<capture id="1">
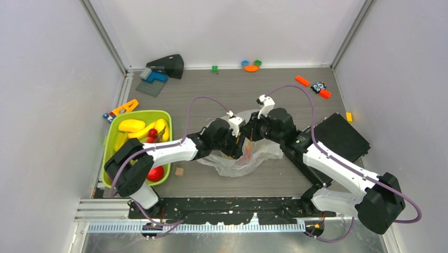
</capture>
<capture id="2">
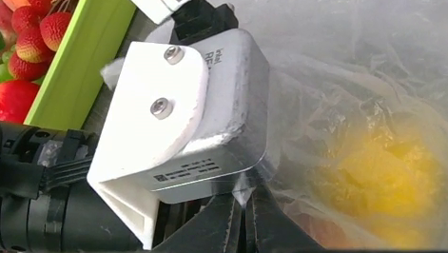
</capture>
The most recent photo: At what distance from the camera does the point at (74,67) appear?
about 41.4 cm
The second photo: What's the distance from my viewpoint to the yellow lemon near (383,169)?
about 26.9 cm
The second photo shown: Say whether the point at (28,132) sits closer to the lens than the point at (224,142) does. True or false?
false
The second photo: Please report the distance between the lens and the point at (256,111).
about 11.0 cm
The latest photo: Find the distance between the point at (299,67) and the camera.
about 33.8 cm
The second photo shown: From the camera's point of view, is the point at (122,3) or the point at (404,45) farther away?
the point at (122,3)
